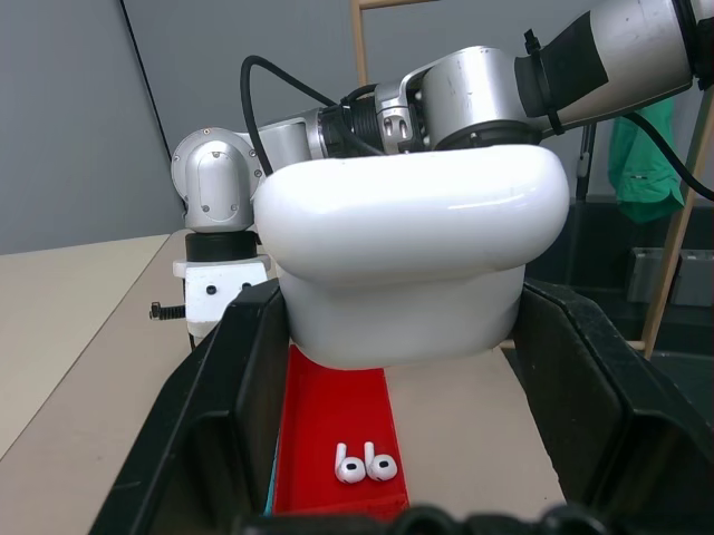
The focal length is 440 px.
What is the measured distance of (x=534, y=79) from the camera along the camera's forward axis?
25.8 centimetres

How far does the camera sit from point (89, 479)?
286mm

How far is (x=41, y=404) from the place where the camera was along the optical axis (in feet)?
1.169

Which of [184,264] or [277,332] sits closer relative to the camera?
[277,332]

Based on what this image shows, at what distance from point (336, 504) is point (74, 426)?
221mm

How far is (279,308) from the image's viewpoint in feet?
0.286

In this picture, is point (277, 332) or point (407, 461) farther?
point (407, 461)

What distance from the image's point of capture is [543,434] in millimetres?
79

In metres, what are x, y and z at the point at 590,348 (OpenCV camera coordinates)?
(0.035, 0.012, 0.066)

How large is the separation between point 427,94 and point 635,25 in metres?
0.112

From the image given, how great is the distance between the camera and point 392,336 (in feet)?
0.292

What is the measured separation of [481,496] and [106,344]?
0.364 metres

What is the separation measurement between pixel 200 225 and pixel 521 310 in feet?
0.770

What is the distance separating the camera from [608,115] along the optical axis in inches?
10.07

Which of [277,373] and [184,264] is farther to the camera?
[184,264]

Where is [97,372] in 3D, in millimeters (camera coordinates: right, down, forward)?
(-229, 92, 386)

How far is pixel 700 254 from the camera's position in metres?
0.992

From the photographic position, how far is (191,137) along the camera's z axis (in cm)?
27.9

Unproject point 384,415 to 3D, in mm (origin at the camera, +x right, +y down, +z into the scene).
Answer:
(18, 97, 293)

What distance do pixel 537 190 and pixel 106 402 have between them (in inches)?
15.00

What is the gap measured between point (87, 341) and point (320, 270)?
0.446m
